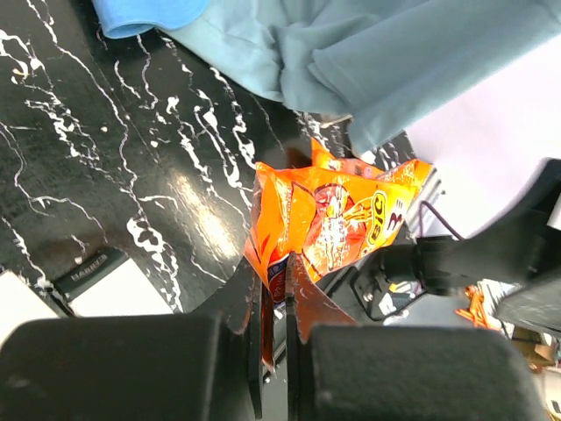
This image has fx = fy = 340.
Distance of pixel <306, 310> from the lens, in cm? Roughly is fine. 8cm
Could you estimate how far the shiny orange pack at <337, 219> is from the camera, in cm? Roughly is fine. 17cm
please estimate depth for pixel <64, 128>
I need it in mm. 305mm
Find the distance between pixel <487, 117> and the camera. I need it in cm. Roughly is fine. 66cm
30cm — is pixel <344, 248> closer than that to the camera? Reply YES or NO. YES
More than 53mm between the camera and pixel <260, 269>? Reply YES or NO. YES
